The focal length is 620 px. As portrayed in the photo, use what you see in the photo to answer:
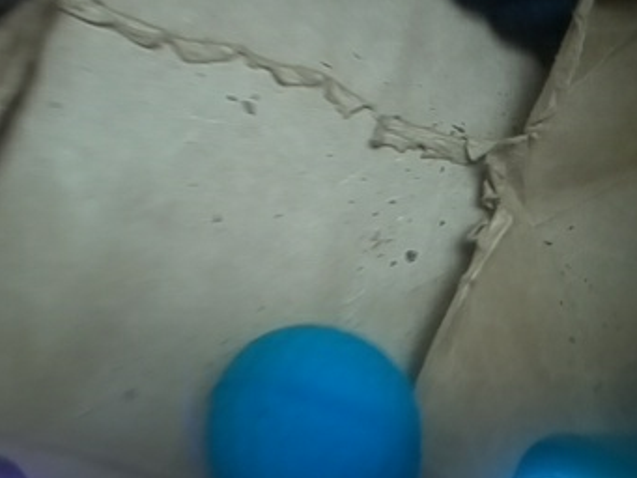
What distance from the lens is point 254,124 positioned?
0.133 meters

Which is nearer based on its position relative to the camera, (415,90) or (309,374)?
(309,374)

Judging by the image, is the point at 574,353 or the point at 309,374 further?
the point at 574,353

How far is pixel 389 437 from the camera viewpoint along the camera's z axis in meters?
0.104

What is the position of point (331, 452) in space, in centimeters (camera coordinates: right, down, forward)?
(0.2, 3.5, 10.1)

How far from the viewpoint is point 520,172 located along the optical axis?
0.448ft

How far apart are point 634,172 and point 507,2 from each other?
1.89 inches

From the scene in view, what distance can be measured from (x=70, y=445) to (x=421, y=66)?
0.111 m

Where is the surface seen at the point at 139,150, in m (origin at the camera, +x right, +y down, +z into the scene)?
(-0.038, -0.019, 0.129)

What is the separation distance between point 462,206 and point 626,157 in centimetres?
3.9

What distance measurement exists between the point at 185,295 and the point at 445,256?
5.7 centimetres

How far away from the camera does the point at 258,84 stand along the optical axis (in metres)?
0.134

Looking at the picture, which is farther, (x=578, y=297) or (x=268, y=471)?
(x=578, y=297)

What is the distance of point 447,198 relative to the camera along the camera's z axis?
0.140 meters

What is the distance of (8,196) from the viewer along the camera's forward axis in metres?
0.123

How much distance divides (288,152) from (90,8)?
51 mm

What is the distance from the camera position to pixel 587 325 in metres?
0.142

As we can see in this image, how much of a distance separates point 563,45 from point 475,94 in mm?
22

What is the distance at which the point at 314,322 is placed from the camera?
0.133m

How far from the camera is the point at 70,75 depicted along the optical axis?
12.6 centimetres

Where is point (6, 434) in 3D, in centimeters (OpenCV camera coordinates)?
(-6.5, 4.0, 12.0)
